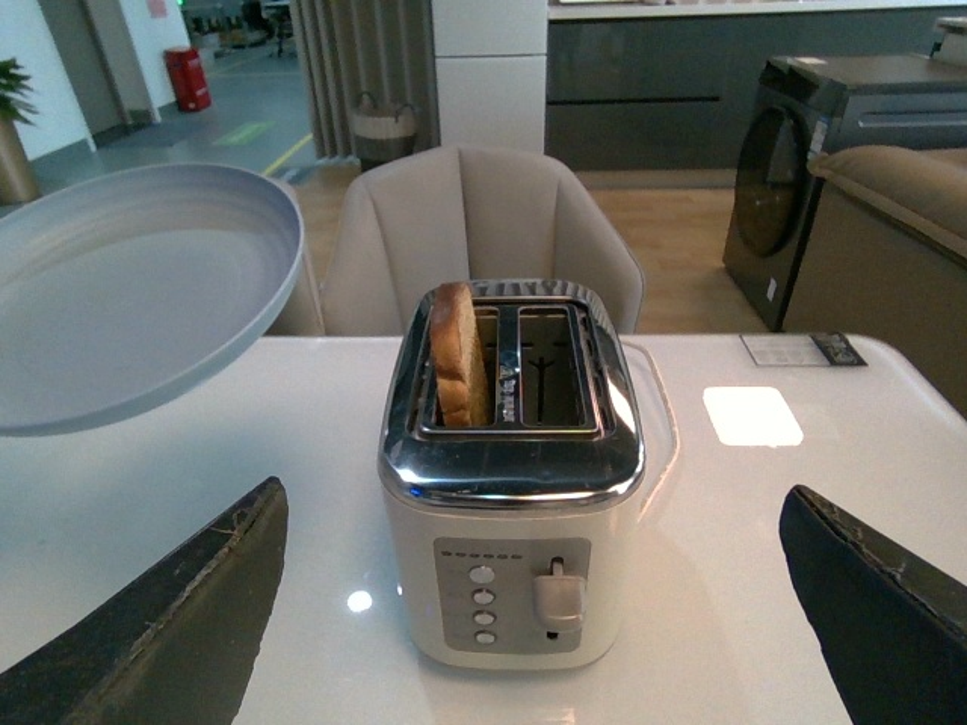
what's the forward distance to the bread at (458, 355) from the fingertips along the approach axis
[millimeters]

about 246 mm

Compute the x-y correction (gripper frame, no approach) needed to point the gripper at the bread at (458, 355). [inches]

0.9 in to the left, then 4.2 in down

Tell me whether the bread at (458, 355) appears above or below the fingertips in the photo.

above

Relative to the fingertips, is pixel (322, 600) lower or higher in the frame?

lower

